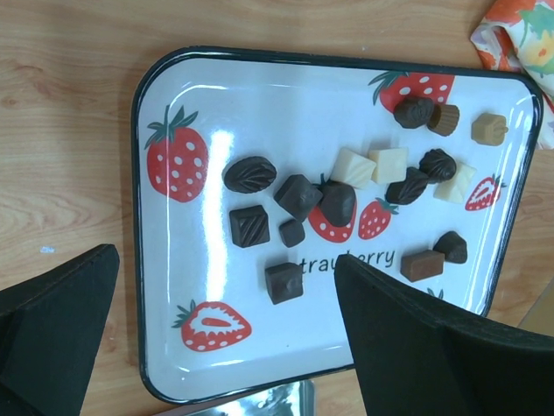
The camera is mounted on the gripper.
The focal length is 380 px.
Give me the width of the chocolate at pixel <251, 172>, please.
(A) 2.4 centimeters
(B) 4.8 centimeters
(A)

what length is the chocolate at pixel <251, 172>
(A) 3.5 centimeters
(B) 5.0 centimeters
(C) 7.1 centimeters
(A)

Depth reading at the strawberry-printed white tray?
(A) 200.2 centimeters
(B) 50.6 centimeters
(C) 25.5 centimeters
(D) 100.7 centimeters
(C)

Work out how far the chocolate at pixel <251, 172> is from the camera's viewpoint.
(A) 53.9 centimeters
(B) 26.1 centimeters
(B)

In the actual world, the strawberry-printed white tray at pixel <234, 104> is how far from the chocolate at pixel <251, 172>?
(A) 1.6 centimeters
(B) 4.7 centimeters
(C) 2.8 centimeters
(B)

